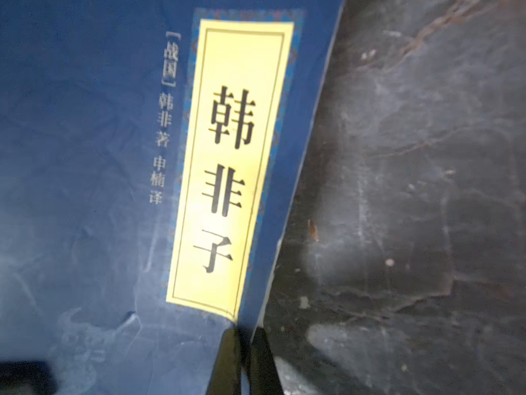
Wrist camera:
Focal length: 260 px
gripper aperture needed for the label? Use a full sentence.
To grasp the label, the gripper must open about 28 mm.
